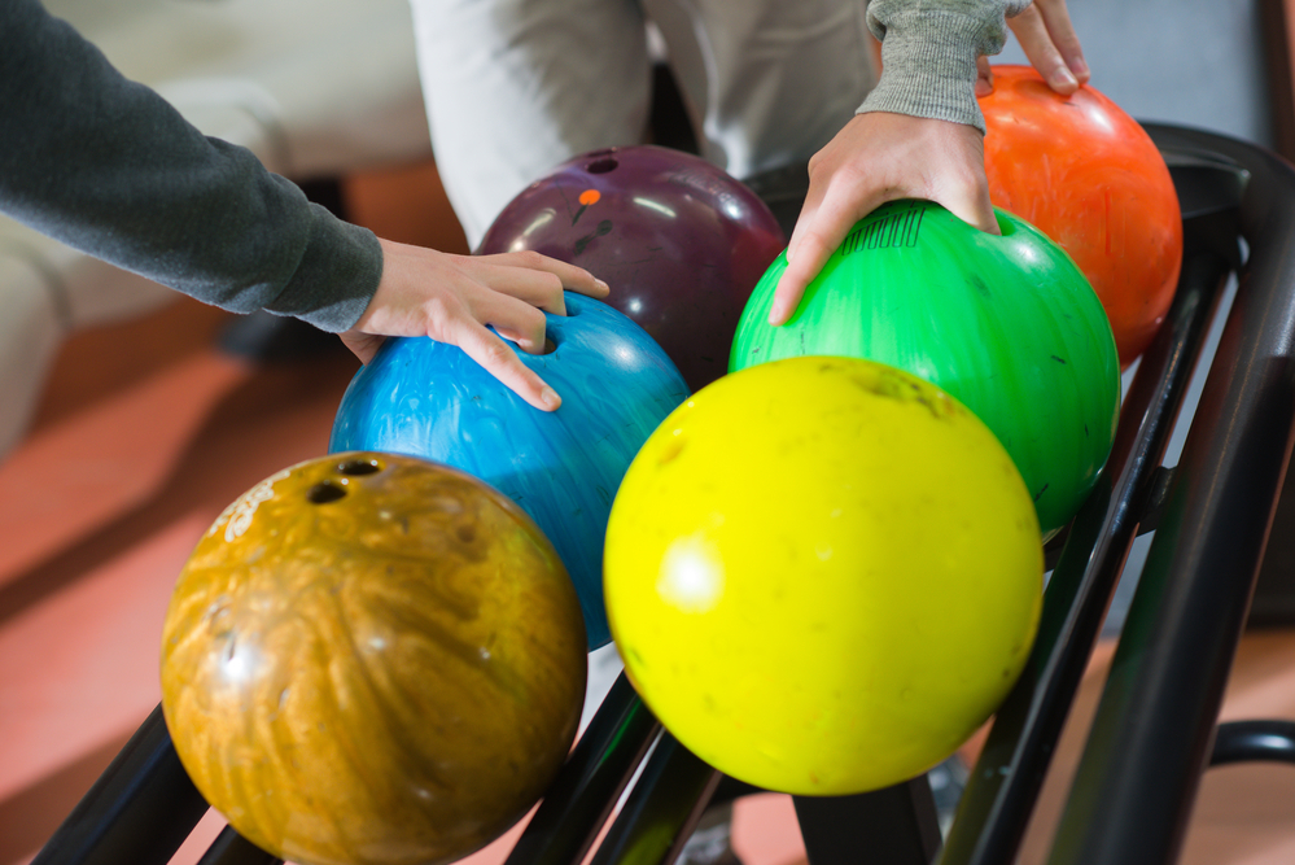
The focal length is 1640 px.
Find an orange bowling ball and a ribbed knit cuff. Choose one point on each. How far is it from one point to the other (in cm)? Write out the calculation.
Orange bowling ball: at (1089, 193), depth ≈ 108.0 cm
Ribbed knit cuff: at (931, 66), depth ≈ 103.9 cm
Offset across the image ≈ 13.4 cm
Depth offset = 108.0 - 103.9 = 4.1 cm
Distance = √(offset across the image² + depth offset²) = √(13.4² + 4.1²) = 14.0 cm
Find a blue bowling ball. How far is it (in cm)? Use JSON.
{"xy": [524, 435], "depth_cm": 94.3}
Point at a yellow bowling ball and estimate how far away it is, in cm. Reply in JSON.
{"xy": [822, 575], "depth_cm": 78.8}
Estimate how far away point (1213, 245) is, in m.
1.244
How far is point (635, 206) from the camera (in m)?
1.133
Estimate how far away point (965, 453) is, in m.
0.818
